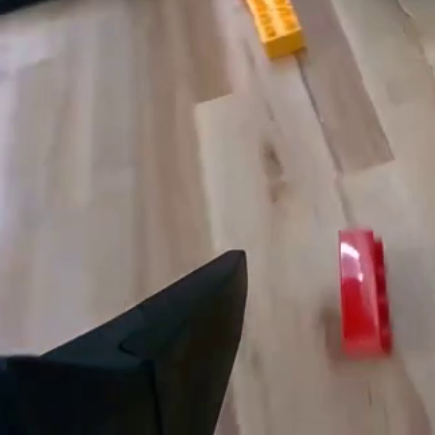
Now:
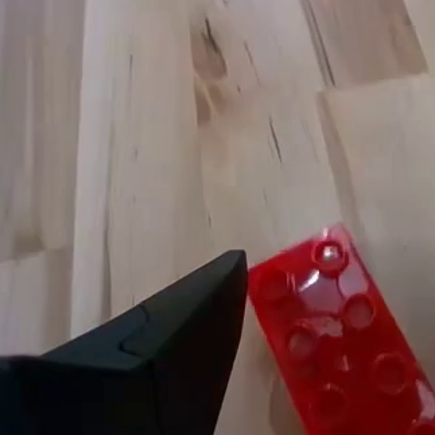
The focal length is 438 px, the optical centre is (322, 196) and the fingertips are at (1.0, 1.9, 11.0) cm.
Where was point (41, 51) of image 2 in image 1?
[179, 171]
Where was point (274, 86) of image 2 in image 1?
[310, 178]
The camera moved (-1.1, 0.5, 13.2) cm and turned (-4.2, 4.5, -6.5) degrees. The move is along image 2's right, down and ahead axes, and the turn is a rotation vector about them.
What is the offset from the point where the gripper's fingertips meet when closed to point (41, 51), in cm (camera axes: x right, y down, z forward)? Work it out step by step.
Match in image 1: (179, 171)
Lens distortion: small
Without the rotation = (179, 171) rotated by (4.2, -4.5, 6.5) degrees = (144, 119)
Parallax in x = 144 − 41 = 103 px
Pixels from centre = 144 − 322 = -178 px
Depth = (focal length × move right − pixels from centre × move ahead) ÷ parallax = (438 × (-1.1) − (-178) × 13.2) ÷ 103 = (-481.8 − (-2349.6)) ÷ 103 = 1867.8 ÷ 103 = 18.1 cm
Right of the camera = (x − centre x) × depth ÷ focal length = (41 − 322) × 18.1 ÷ 438 = -11.6 cm
Down from the camera = (y − centre y) × depth ÷ focal length = (51 − 196) × 18.1 ÷ 438 = -6.0 cm
Offset = (right, down, depth) − fingertips = (-11.6, -6.0, 18.1) − (1.0, 1.9, 11.0) = (-12.6, -7.9, 7.1) cm
Between the fingers? no
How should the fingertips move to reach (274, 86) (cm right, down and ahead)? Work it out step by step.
Match in image 1: (310, 178)
Lens distortion: small
Without the rotation = (310, 178) rotated by (4.2, -4.5, 6.5) degrees = (279, 142)
Parallax in y = 142 − 86 = 56 px
Pixels from centre = 142 − 196 = -54 px
Depth = (focal length × move down − pixels from centre × move ahead) ÷ parallax = (438 × 0.5 − (-54) × 13.2) ÷ 56 = (219 − (-712.8)) ÷ 56 = 931.8 ÷ 56 = 16.6 cm
Right of the camera = (x − centre x) × depth ÷ focal length = (274 − 322) × 16.6 ÷ 438 = -1.8 cm
Down from the camera = (y − centre y) × depth ÷ focal length = (86 − 196) × 16.6 ÷ 438 = -4.2 cm
Offset = (right, down, depth) − fingertips = (-1.8, -4.2, 16.6) − (1.0, 1.9, 11.0) = (-2.8, -6.1, 5.6) cm
Between the fingers? no
